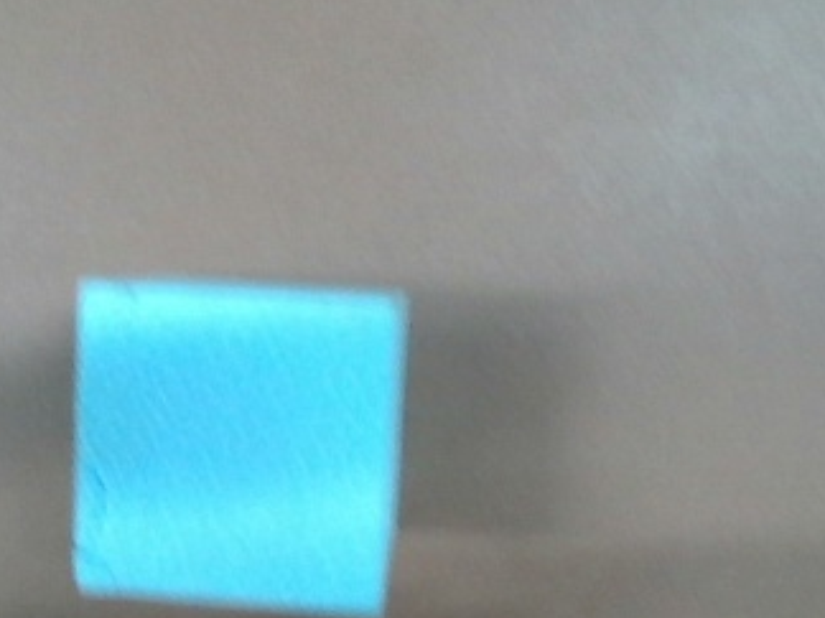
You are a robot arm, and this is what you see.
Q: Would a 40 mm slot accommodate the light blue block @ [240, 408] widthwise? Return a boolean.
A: False
